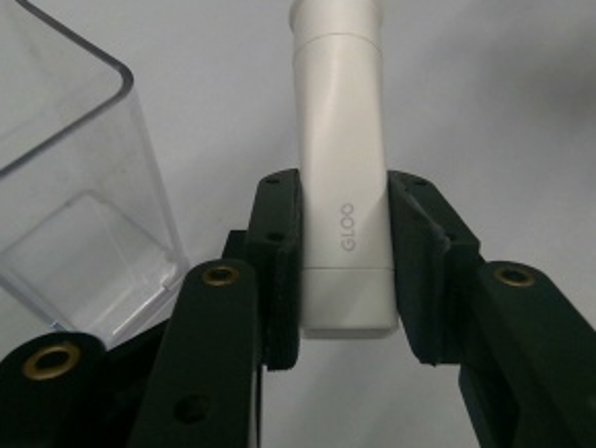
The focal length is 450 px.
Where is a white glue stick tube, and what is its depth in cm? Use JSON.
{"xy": [346, 278], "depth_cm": 8.9}
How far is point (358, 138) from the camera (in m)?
0.09
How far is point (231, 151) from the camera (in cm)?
19.2
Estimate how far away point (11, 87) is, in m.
0.20
